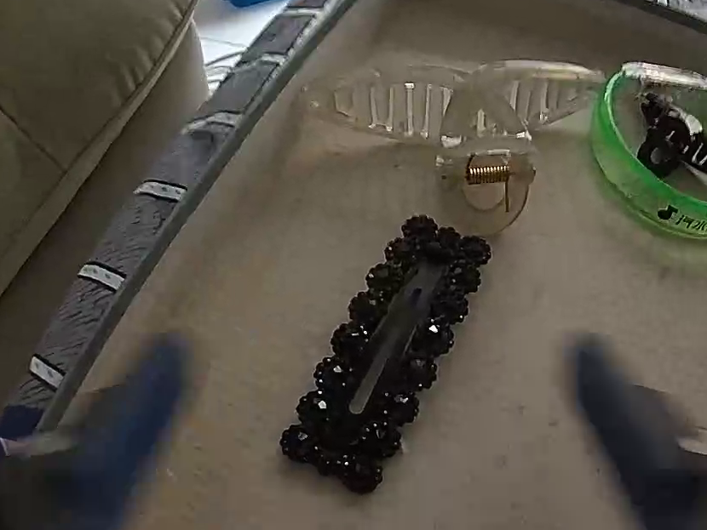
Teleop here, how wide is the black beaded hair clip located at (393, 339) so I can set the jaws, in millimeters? Approx. 28 mm
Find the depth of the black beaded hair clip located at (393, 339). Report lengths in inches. Approx. 5.3 in
